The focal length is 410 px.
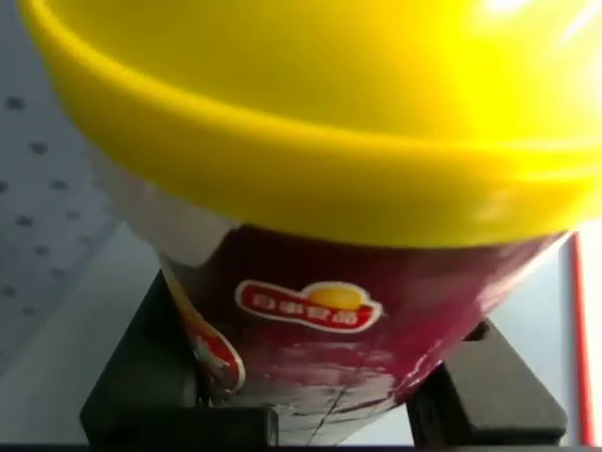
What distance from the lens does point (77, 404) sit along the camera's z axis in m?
0.194

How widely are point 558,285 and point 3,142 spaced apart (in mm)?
313

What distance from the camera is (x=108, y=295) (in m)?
0.230

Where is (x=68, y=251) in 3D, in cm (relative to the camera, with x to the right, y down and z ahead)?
(-13.1, 1.4, 22.0)

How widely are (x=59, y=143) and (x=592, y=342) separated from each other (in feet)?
1.030

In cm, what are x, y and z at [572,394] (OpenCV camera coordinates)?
(14.4, 9.0, 22.9)

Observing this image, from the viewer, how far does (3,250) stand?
0.177 metres

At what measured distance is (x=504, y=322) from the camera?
249mm

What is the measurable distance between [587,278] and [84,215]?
0.312 m

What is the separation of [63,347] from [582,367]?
0.941ft

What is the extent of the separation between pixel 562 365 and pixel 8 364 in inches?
11.80

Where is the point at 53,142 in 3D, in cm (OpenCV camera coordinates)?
(-12.0, -4.1, 18.9)

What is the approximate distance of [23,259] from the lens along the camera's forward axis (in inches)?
7.47

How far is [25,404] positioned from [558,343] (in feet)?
0.951

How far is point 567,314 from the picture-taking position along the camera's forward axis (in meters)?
0.258

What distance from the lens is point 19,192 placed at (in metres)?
0.178

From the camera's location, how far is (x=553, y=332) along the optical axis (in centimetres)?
24.9

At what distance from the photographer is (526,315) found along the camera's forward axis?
0.831 feet
